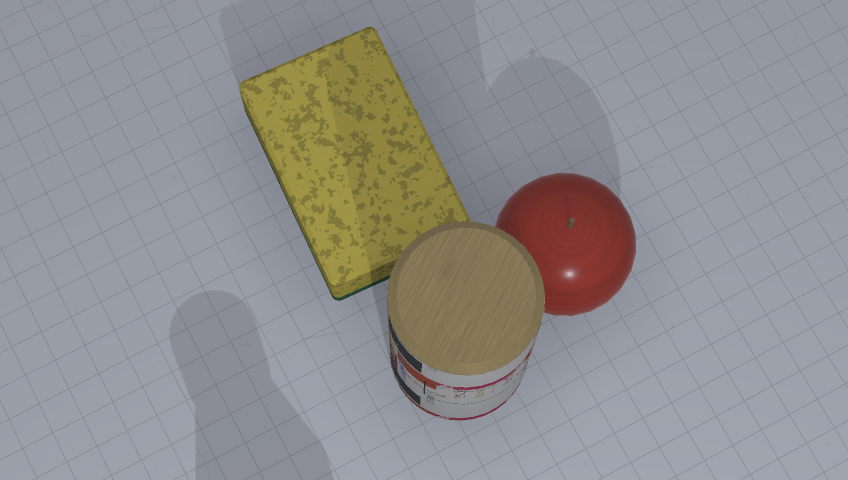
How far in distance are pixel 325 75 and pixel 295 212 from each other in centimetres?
6.8

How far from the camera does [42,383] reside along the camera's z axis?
823 millimetres

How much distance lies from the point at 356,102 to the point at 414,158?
4.0 cm

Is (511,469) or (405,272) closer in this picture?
(405,272)

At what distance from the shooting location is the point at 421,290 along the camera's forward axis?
0.712 meters

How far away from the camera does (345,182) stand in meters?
0.816

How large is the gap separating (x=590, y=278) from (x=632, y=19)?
163 mm

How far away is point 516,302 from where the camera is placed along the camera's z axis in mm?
711

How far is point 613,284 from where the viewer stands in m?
0.793

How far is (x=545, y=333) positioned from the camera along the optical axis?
83.2 cm

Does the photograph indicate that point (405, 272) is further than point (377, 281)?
No

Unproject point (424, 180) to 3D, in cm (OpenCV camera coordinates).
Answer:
(0.0, -2.8, 81.7)

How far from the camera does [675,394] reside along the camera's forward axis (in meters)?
0.825

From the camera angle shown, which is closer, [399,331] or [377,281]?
[399,331]

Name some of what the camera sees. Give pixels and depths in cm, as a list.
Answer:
- sponge [350, 158]: 82.0 cm

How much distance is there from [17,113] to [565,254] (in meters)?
0.289

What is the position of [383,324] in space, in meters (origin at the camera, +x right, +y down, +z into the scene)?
(-0.020, 0.041, 0.833)

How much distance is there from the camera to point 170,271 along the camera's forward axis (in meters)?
0.839
